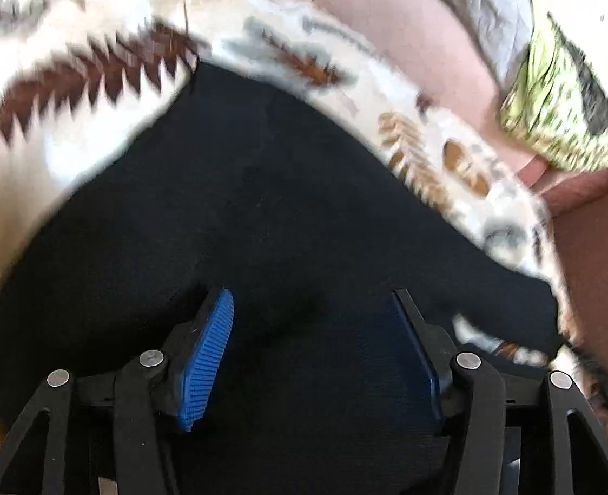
From the look of it, point (497, 62) is 517mm from the camera.
From the look of it, point (99, 103) is 148mm from the camera.
From the look of it, point (553, 129) is 516mm from the camera.
From the look of it, point (182, 293) is 137mm from the camera.
